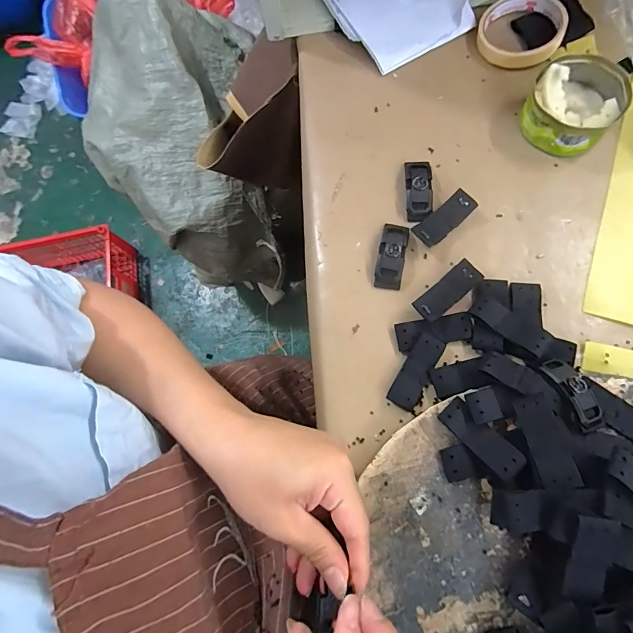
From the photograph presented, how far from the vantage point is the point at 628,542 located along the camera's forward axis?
241 millimetres

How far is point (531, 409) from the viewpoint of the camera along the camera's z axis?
11.28 inches

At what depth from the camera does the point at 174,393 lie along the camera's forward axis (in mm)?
261

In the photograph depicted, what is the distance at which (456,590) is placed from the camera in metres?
0.283

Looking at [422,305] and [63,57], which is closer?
[422,305]

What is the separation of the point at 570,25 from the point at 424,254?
31.4cm

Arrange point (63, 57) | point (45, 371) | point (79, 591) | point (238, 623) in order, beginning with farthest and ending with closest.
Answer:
point (63, 57), point (238, 623), point (45, 371), point (79, 591)

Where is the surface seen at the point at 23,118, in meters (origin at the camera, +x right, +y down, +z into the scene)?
(-1.087, -0.740, 1.447)

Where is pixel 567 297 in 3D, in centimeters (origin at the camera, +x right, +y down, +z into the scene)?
(22.8, -1.7, 33.5)

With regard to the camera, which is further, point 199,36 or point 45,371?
point 199,36

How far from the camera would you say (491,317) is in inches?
12.76

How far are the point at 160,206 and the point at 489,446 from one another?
0.753 meters

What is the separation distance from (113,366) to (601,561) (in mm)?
359

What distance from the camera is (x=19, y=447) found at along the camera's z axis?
0.618 feet

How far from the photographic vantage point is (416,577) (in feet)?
0.944

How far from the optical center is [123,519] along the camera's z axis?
0.195m

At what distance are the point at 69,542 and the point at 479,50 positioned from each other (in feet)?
1.785

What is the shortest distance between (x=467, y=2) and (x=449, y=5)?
21 millimetres

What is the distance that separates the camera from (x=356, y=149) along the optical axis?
39.7 cm

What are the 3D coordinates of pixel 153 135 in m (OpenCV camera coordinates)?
(-0.333, -0.373, 0.784)

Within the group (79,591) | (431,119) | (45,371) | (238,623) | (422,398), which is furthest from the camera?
(431,119)

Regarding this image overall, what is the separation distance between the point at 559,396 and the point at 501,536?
115 mm

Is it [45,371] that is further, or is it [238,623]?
[238,623]
